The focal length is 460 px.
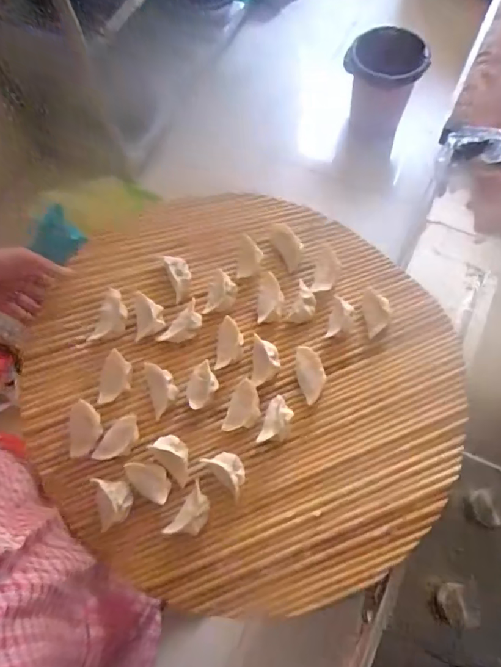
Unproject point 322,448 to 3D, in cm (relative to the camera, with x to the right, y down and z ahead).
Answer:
(8.4, 13.4, 53.8)

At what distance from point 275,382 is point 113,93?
1360 millimetres

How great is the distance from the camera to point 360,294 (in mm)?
620

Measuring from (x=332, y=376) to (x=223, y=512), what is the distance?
0.670 ft

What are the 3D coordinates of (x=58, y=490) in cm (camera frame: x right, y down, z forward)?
(-20.9, 17.1, 50.2)

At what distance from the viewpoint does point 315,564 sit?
0.493m

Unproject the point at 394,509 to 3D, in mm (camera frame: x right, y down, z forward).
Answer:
(158, 192, 505)

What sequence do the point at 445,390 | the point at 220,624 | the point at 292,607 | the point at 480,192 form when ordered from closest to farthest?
the point at 292,607 → the point at 445,390 → the point at 480,192 → the point at 220,624

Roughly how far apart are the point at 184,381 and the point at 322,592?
271mm

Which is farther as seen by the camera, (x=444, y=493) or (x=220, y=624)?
(x=220, y=624)

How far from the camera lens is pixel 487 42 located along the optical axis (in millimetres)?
791

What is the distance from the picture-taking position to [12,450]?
1.647ft

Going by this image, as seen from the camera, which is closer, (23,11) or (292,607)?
(292,607)

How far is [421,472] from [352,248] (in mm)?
314

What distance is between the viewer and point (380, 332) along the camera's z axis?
1.919 ft

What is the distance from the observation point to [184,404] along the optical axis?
540mm

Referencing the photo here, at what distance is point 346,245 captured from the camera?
2.164 ft

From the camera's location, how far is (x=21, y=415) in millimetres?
517

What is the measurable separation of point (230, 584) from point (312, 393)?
225 millimetres

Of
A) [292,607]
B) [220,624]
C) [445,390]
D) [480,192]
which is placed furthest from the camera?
[220,624]

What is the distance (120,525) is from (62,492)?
0.073 m

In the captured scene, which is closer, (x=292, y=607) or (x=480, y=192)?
(x=292, y=607)

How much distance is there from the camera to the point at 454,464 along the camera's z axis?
51.9 centimetres
